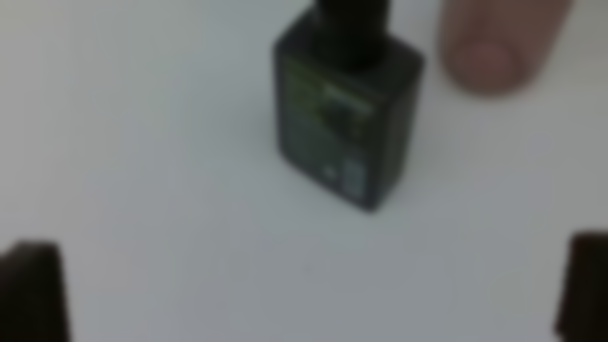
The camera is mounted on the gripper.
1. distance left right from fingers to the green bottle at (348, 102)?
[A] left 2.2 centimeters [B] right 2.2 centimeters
[B]
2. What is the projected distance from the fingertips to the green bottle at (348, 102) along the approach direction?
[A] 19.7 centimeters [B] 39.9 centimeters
[A]
